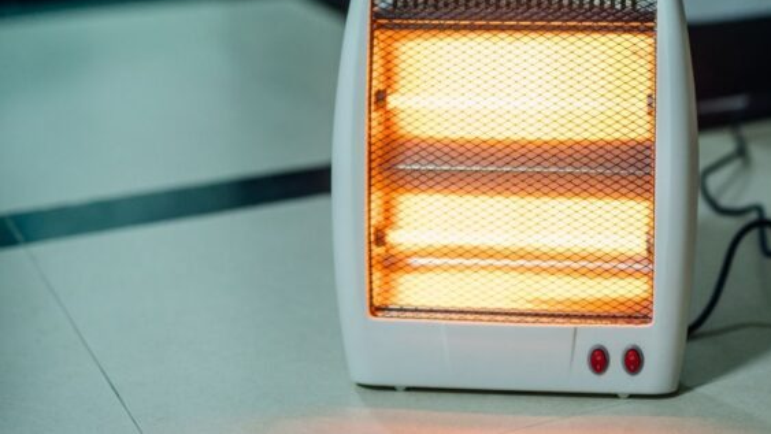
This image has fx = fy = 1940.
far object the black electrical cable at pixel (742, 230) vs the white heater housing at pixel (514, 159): the black electrical cable
